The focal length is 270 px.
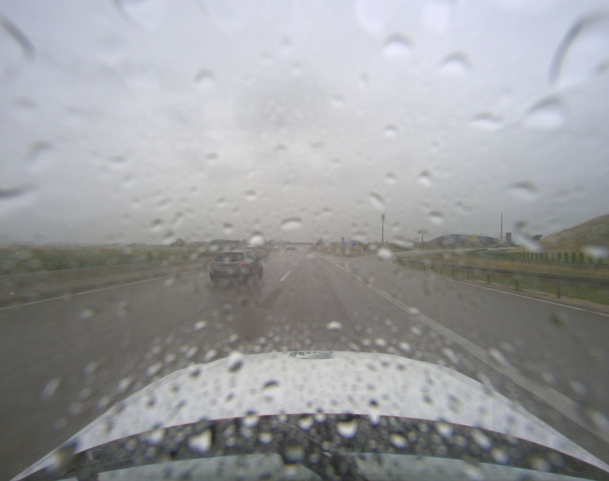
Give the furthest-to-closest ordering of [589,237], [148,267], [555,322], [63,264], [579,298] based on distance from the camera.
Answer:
[589,237] > [148,267] > [63,264] > [579,298] > [555,322]

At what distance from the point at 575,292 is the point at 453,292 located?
622 centimetres

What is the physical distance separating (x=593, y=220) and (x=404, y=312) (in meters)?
100

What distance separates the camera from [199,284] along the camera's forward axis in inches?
386

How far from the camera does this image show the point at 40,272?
395 inches

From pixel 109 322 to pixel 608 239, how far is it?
76.5 m

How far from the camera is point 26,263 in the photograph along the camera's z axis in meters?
9.96

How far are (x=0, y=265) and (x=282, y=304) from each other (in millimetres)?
9548

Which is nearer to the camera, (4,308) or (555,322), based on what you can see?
(555,322)

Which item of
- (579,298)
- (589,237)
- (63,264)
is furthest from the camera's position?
(589,237)

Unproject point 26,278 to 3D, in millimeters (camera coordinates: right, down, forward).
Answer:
(-9579, 1289, 9511)

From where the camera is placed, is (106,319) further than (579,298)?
No

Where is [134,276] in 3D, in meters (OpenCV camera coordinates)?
(-9.18, 1.91, 14.85)

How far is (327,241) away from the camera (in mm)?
58810

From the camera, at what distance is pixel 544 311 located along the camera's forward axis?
6400 mm

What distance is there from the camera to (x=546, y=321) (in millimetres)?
5420

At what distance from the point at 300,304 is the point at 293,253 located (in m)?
36.2

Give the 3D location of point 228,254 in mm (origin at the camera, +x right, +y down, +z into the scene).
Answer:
(-2804, 509, 10120)

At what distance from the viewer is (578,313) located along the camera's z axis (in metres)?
6.17

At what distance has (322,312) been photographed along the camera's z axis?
6.37m

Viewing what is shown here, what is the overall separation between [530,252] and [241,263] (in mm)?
23288

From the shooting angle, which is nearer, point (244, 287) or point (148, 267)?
point (244, 287)

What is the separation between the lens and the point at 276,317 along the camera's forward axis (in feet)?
19.6
